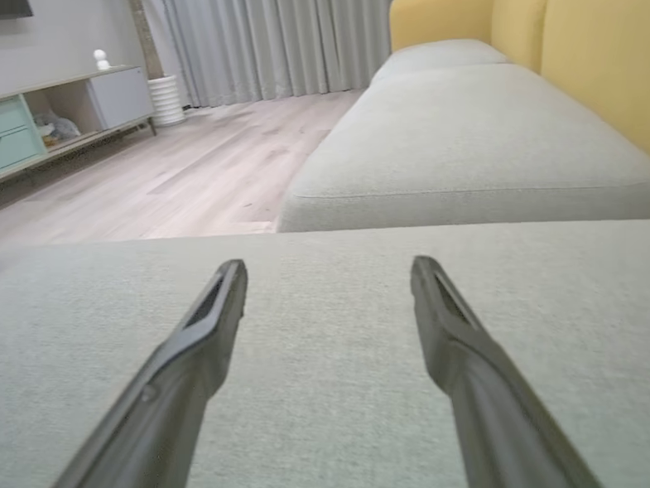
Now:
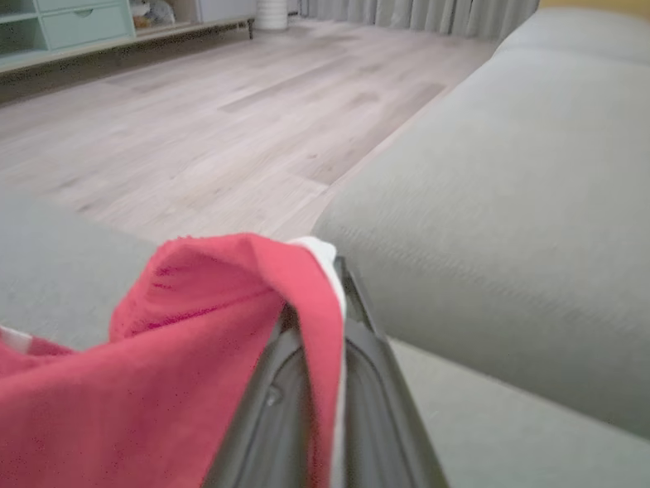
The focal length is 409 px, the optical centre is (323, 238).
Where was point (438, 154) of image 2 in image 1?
[351, 141]
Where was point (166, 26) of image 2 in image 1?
[73, 139]
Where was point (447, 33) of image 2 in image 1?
[327, 91]
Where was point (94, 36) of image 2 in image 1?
[8, 161]
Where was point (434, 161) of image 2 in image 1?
[350, 145]
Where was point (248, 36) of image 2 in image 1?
[152, 133]
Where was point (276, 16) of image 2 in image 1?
[172, 112]
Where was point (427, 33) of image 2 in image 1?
[310, 95]
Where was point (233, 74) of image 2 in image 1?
[150, 164]
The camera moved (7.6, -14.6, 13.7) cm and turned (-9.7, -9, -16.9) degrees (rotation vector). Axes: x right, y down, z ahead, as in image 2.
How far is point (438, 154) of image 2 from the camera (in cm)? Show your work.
In image 1: (351, 141)
Lens distortion: small
With the camera's turn undone = (351, 141) rotated by (9.7, 9, 16.9) degrees = (460, 84)
Disparity in y = 84 - 154 = -70 px
Pixels from centre = 84 - 238 = -154 px
Depth = (focal length * move down - pixels from centre * move ahead) / disparity = (409 * (-14.6) - (-154) * 13.7) / (-70) = (-5971.4 - (-2109.8)) / (-70) = -3861.6 / (-70) = 55.2 cm
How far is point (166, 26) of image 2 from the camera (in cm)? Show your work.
In image 1: (73, 139)
Lens distortion: small
With the camera's turn undone = (73, 139) rotated by (9.7, 9, 16.9) degrees = (188, 13)
Disparity in x = 188 - 166 = 22 px
Pixels from centre = 188 - 323 = -135 px
Depth = (focal length * move right - pixels from centre * move ahead) / disparity = (409 * 7.6 - (-135) * 13.7) / 22 = (3108.4 - (-1849.5)) / 22 = 4957.9 / 22 = 225.4 cm
